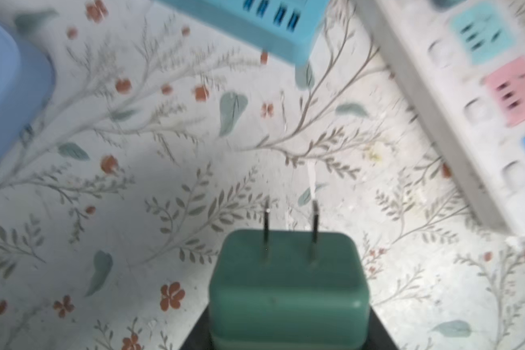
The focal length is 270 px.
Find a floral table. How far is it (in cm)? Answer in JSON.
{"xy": [150, 169], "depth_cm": 18.8}
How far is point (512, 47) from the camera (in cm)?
17.7
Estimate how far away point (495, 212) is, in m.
0.167
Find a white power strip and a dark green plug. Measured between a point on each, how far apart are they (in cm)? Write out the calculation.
White power strip: at (421, 56), depth ≈ 17.4 cm
Dark green plug: at (288, 287), depth ≈ 6.6 cm
Offset across the image ≈ 12.4 cm
Depth offset = 17.4 - 6.6 = 10.8 cm
Distance = sqrt(offset across the image^2 + depth offset^2) = sqrt(12.4^2 + 10.8^2) = 16.4 cm
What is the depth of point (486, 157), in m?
0.165
